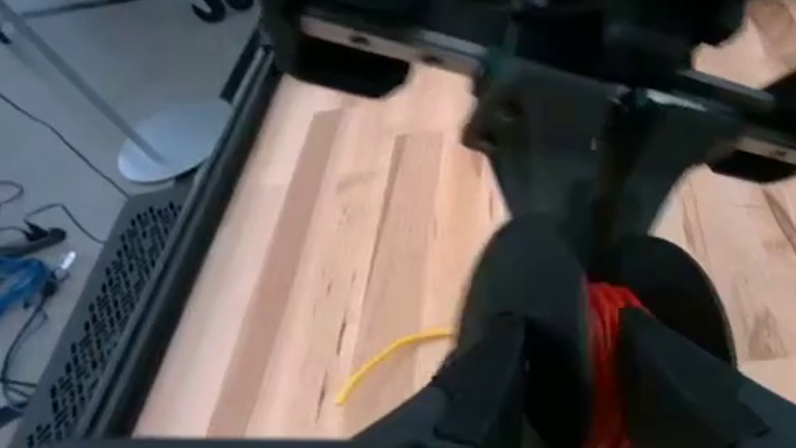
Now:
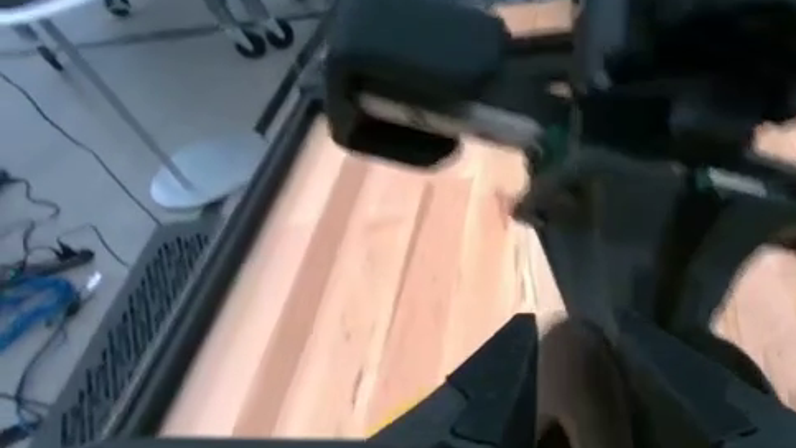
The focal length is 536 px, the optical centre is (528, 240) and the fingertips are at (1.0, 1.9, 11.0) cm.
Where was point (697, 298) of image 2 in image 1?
[635, 211]
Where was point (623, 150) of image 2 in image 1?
[560, 68]
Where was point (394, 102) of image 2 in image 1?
[336, 26]
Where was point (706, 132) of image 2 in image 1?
[637, 46]
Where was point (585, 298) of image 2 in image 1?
[530, 216]
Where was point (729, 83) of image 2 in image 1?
out of view
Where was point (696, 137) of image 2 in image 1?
[628, 52]
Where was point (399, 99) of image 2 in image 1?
[340, 22]
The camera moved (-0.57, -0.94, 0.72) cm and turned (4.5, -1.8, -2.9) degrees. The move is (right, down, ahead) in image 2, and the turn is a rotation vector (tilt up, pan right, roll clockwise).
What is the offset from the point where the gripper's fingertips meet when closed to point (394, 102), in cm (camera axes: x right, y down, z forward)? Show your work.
Same point in image 1: (336, 26)
Lens distortion: small, but the shift is too small to rely on once the turn is undone
Estimated depth ≈ 12.6 cm
Right of the camera = (x - centre x) · depth / focal length = (394 - 528) · 12.6 / 536 = -3.1 cm
Down from the camera = (y - centre y) · depth / focal length = (102 - 240) · 12.6 / 536 = -3.2 cm
Offset = (right, down, depth) - fingertips = (-3.1, -3.2, 12.6) - (1.0, 1.9, 11.0) = (-4.1, -5.1, 1.6) cm
Is that point where the fingertips would close? no
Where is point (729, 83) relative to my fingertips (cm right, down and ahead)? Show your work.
Same point in image 1: out of view, so can't triangulate
Estimated depth ≈ 14.1 cm
Right of the camera = (x - centre x) · depth / focal length = (729 - 528) · 14.1 / 536 = 5.3 cm
Down from the camera = (y - centre y) · depth / focal length = (83 - 240) · 14.1 / 536 = -4.1 cm
Offset = (right, down, depth) - fingertips = (5.3, -4.1, 14.1) - (1.0, 1.9, 11.0) = (4.3, -6.0, 3.1) cm
Is that point where the fingertips would close? no
